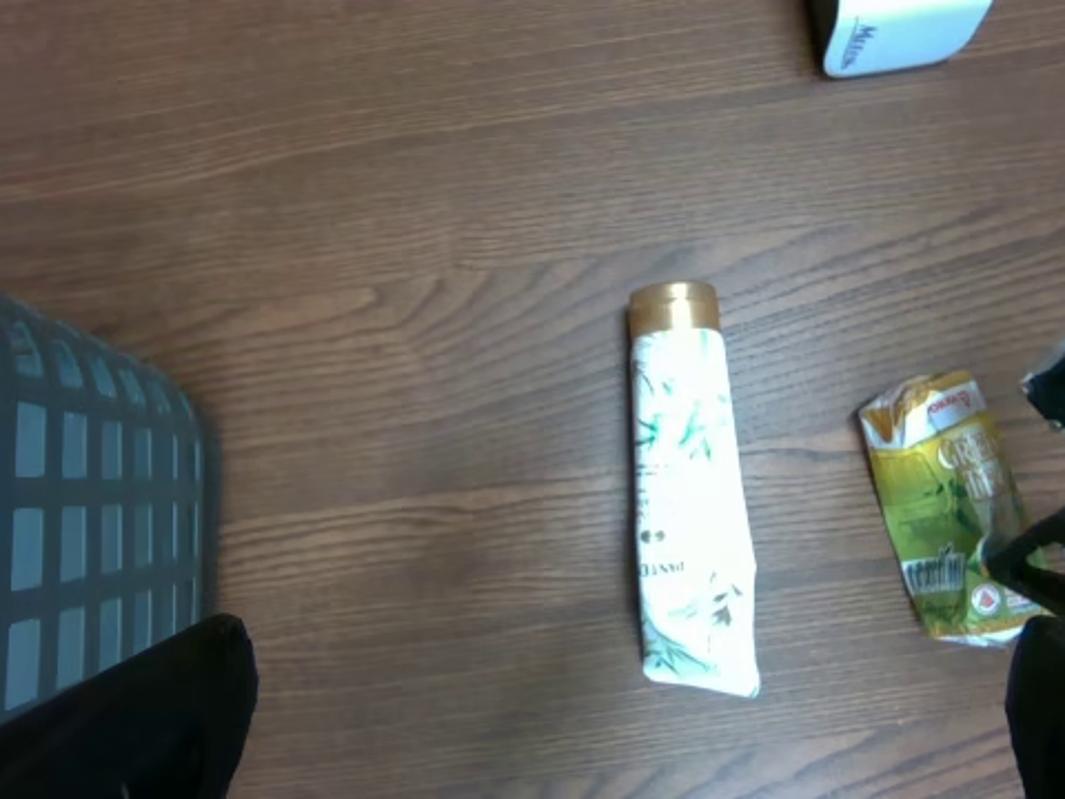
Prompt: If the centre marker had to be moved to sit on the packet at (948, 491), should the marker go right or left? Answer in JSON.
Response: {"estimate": "right"}

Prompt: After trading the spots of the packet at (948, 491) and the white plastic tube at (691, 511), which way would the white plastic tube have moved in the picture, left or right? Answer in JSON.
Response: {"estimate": "right"}

